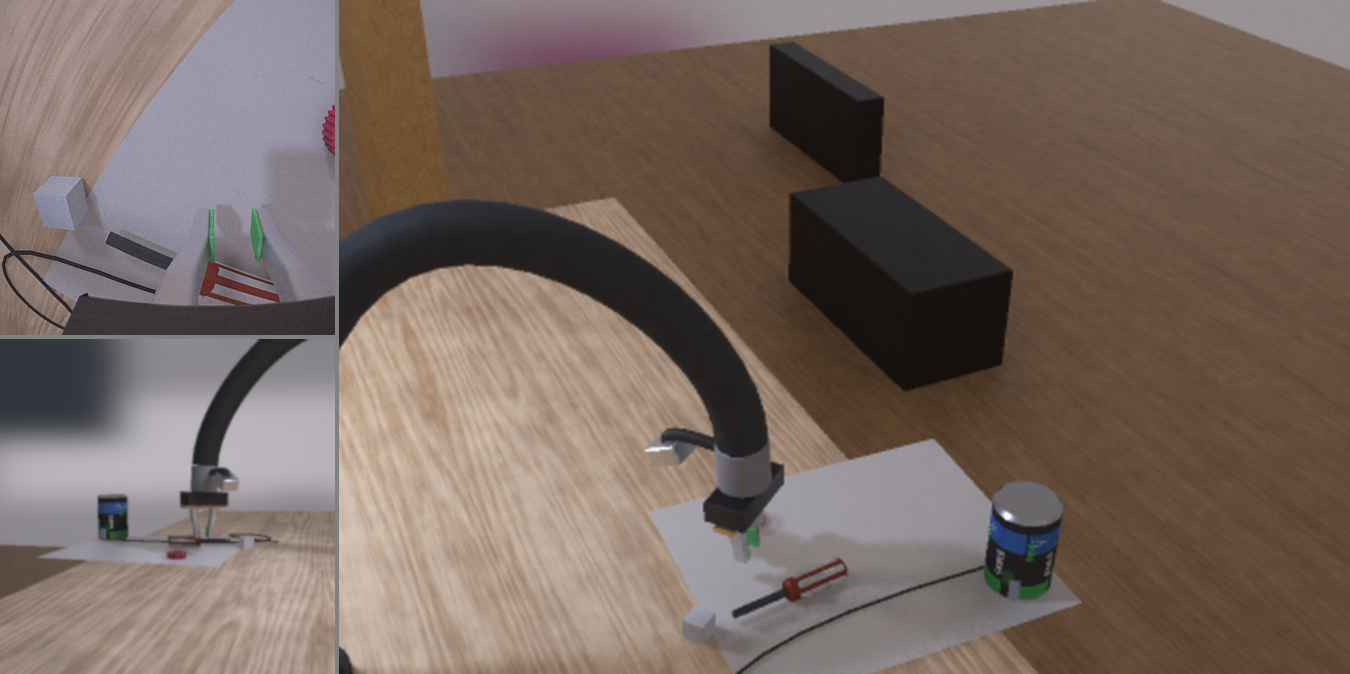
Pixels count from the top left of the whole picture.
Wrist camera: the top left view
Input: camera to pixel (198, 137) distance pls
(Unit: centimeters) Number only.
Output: 14.0
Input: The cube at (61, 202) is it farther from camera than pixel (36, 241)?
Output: No.
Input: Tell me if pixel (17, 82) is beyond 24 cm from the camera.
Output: No.
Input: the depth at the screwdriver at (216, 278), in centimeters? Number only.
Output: 15.5
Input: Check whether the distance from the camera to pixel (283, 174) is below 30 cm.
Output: Yes.
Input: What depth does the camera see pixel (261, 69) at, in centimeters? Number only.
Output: 12.0
